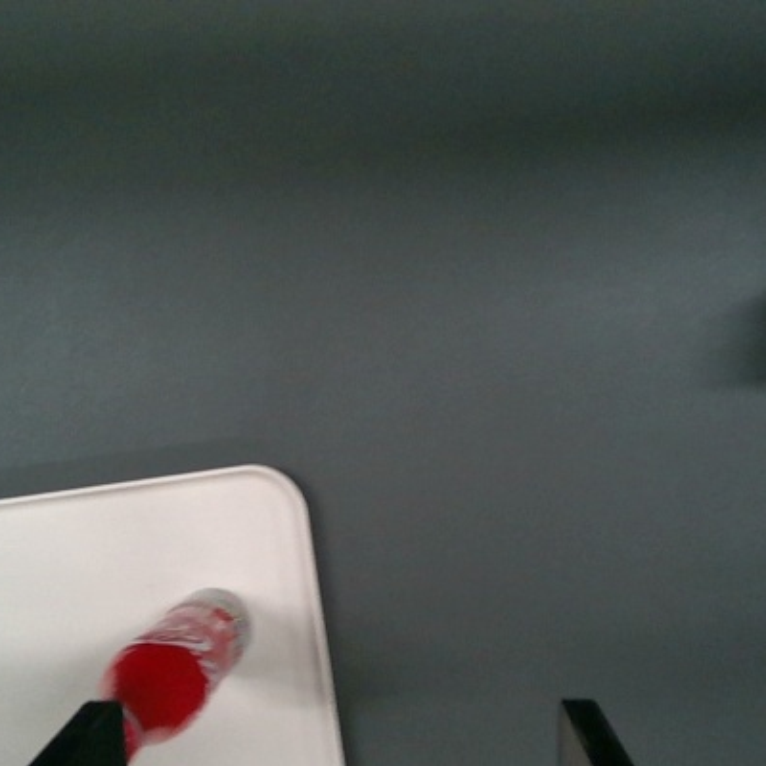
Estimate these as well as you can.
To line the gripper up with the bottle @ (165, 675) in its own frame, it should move 9.2 cm left and 7.2 cm down.
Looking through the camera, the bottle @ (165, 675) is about 34.6 cm away.
